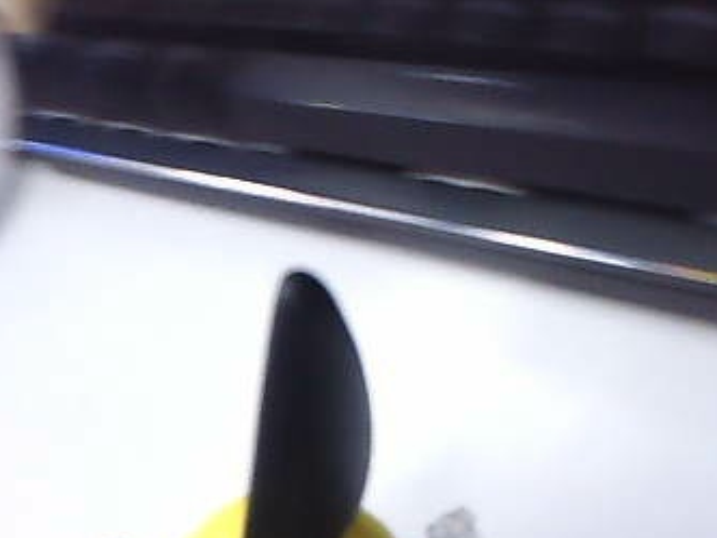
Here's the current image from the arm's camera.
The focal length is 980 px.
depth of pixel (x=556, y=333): 7.0 inches.
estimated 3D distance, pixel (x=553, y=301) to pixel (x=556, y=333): 0.3 inches.
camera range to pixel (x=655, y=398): 6.5 inches.
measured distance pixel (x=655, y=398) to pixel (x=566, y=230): 1.2 inches.
